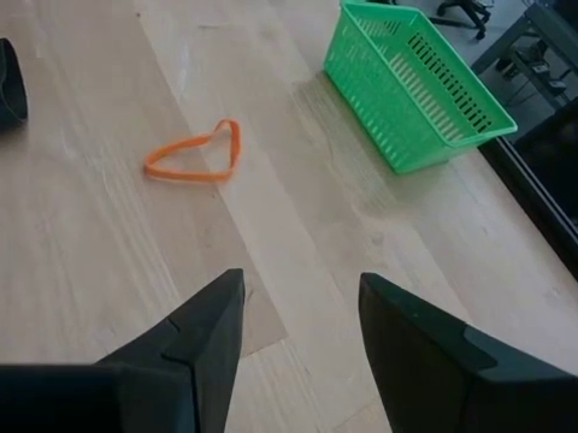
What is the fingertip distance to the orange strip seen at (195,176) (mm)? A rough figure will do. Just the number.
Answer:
145
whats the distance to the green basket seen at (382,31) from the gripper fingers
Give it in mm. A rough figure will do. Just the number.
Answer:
337
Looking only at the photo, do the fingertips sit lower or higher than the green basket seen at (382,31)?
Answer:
lower
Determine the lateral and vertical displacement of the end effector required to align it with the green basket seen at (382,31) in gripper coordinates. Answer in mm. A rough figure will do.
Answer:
96 to the right, 92 up
